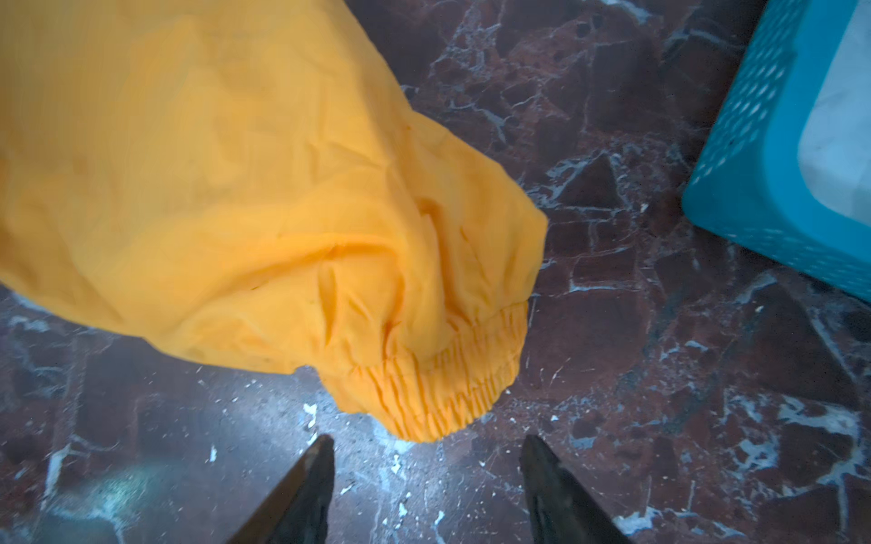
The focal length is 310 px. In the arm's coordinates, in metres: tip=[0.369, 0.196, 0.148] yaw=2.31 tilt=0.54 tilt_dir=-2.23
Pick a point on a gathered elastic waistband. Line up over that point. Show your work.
Gathered elastic waistband: at (438, 381)
Spot straight below the gripper: (431, 400)
Error right in the image ≈ 0.003 m
Error up in the image ≈ 0.008 m
Image right, in the arm's axes = (cos(yaw), sin(yaw)) = (cos(2.31), sin(2.31)) = (-0.674, 0.739)
Image up, in the arm's axes = (-sin(yaw), cos(yaw)) = (-0.739, -0.674)
Move = error right × image right + error up × image up = 0.003 × (-0.674, 0.739) + 0.008 × (-0.739, -0.674) = (-0.008, -0.003) m
Goal = tip + move = (0.369, 0.196) + (-0.008, -0.003) = (0.361, 0.193) m
Length of the move = √((-0.008)² + (-0.003)²) = 0.009 m
Already lined up (within 0.02 m)? 0.009 < 0.02, so yes
